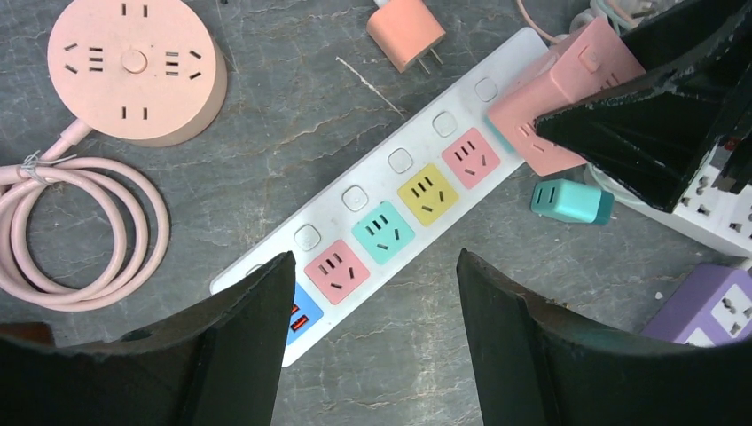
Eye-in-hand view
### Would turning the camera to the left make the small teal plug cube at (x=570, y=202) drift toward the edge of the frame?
Yes

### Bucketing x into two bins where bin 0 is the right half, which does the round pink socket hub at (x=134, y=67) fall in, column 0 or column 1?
Column 1

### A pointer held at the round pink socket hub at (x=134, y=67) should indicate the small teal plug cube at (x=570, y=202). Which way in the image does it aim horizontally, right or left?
Right

